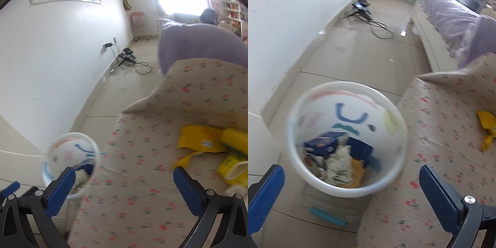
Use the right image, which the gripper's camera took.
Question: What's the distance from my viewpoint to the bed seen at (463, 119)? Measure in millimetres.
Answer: 292 mm.

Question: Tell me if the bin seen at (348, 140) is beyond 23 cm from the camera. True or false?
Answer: True.

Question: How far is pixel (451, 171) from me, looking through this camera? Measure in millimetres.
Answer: 222 mm.

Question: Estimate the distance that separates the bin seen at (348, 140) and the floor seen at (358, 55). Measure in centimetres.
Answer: 66.8 cm.

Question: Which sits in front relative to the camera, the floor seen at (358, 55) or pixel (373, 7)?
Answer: The floor seen at (358, 55).

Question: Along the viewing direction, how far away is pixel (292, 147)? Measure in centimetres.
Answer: 19.0 cm.

